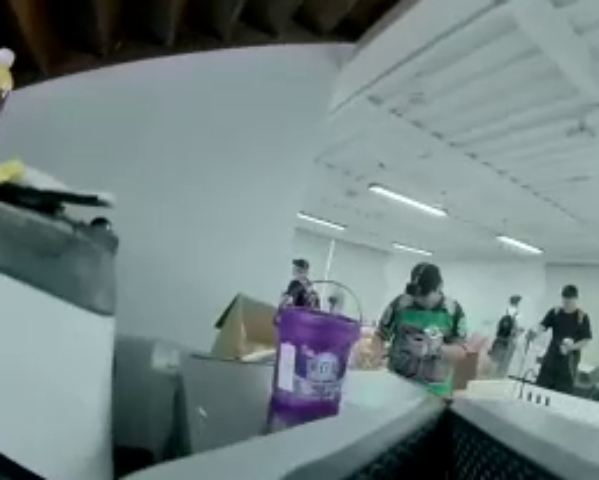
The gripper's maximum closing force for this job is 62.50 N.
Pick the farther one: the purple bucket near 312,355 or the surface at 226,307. The surface at 226,307
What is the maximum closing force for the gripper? The maximum closing force is 62.50 N.
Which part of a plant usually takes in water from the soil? The roots
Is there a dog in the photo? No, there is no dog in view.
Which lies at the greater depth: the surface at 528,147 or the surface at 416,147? The surface at 416,147
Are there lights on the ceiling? Yes, there are several long lights on the ceiling.
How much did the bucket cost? I can't tell the bucket's price from the photo.
